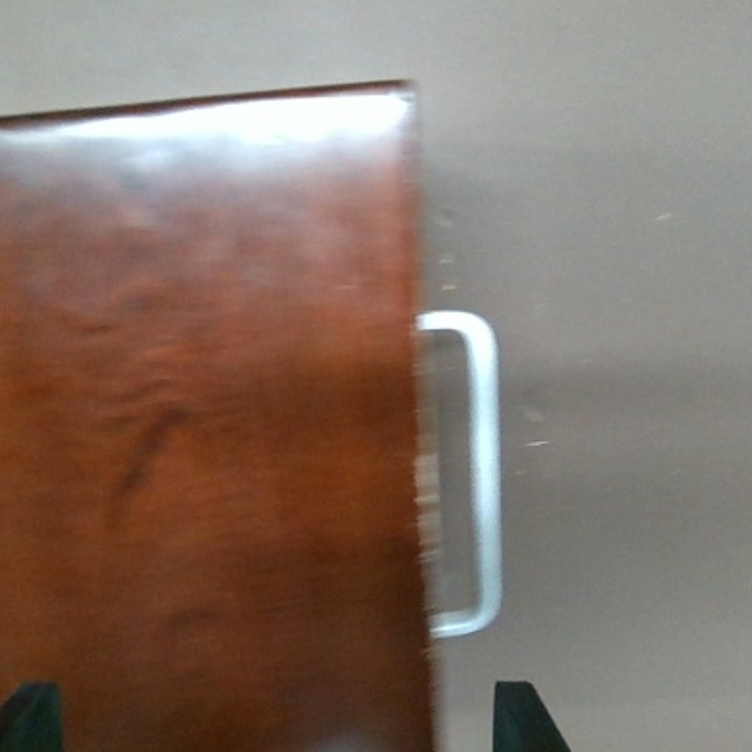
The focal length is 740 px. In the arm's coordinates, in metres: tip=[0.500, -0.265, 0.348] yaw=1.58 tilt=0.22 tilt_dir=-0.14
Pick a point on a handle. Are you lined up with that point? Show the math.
Handle: at (486, 473)
Where the gripper would land: (309, 478)
Gap right in the image ≈ 0.111 m
Gap up in the image ≈ -0.076 m
Image right, in the arm's axes = (cos(yaw), sin(yaw)) = (cos(1.58), sin(1.58)) = (-0.009, 1.000)
Image up, in the arm's axes = (-sin(yaw), cos(yaw)) = (-1.000, -0.009)
Move = gap right × image right + gap up × image up = 0.111 × (-0.009, 1.000) + (-0.076) × (-1.000, -0.009) = (0.075, 0.112) m
New position = tip + move = (0.500, -0.265) + (0.075, 0.112) = (0.575, -0.153) m
Distance to move = √(0.075² + 0.112²) = 0.135 m
Lined up (within 0.02 m)? 0.135 ≥ 0.02, so no
